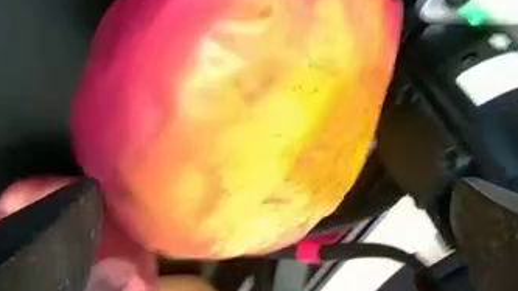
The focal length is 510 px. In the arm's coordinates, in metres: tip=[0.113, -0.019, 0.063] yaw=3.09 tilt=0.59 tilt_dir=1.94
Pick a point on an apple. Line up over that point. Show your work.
Apple: pixel (237, 77)
Going straight down, the gripper lands at: (274, 163)
Gap right in the picture ≈ -0.006 m
Gap up in the picture ≈ 0.020 m
Picture right, in the arm's axes = (cos(yaw), sin(yaw)) = (cos(3.09), sin(3.09)) = (-0.999, 0.052)
Picture up, in the arm's axes = (-sin(yaw), cos(yaw)) = (-0.052, -0.999)
Move = gap right · picture right + gap up · picture up = -0.006 · (-0.999, 0.052) + 0.020 · (-0.052, -0.999) = (0.005, -0.020) m
Goal = tip + move = (0.113, -0.019) + (0.005, -0.020) = (0.118, -0.039) m
Distance to move = √(0.005² + (-0.020)²) = 0.021 m
Lined up before moving (within 0.02 m)? 0.021 ≥ 0.02, so no
